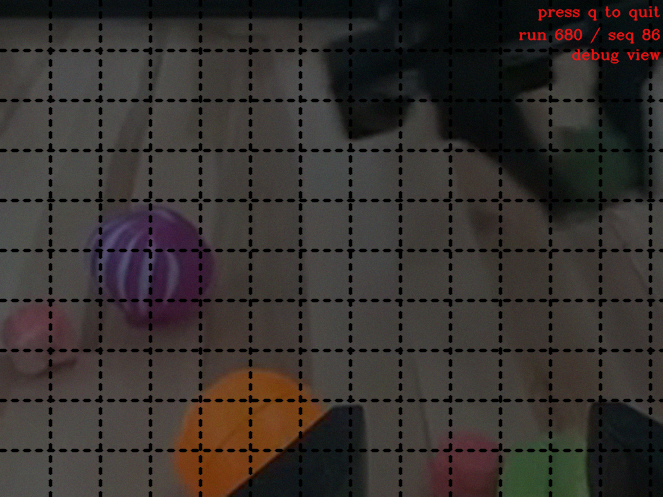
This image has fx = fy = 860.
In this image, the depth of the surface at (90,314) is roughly 38.7 cm.
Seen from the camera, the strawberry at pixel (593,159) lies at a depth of 32.9 cm.
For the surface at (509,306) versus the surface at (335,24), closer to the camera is the surface at (509,306).
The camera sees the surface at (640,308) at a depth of 39.2 cm.
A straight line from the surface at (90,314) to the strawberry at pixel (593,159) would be 22.6 cm long.
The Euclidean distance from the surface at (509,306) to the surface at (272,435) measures 16.2 cm.
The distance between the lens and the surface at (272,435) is 26.9 cm.
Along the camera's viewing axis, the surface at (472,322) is 38.3 cm out.
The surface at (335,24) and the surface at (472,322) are 35.6 cm apart.
